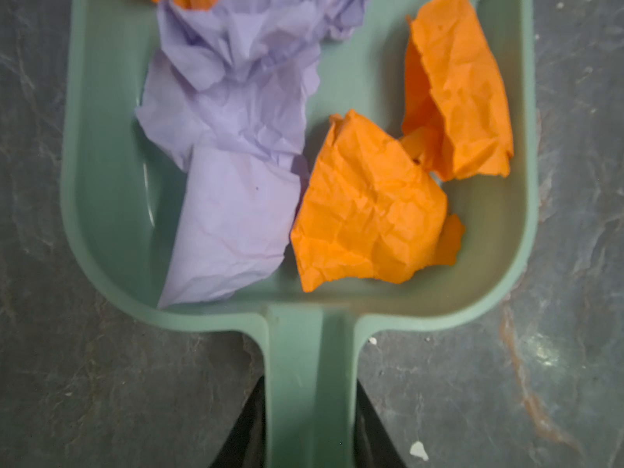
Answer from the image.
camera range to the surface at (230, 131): 9.0 centimetres
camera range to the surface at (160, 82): 8.7 centimetres
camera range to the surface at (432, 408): 11.9 centimetres
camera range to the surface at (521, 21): 8.8 centimetres
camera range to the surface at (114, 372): 10.4 centimetres
